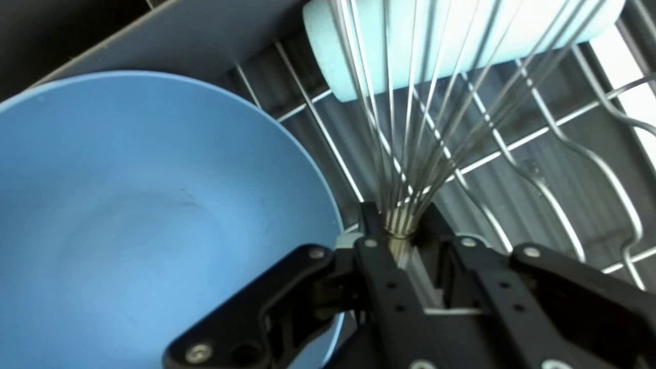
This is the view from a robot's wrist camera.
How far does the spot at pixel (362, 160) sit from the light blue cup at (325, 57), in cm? I get 7.9 cm.
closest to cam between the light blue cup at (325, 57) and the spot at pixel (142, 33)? The spot at pixel (142, 33) is nearer the lens.
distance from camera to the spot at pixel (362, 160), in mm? Depth: 243 mm.
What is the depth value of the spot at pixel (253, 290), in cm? It's roughly 10.3 cm from the lens.
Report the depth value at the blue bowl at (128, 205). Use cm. The blue bowl at (128, 205) sits about 20.8 cm away.
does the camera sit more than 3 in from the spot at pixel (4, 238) yes
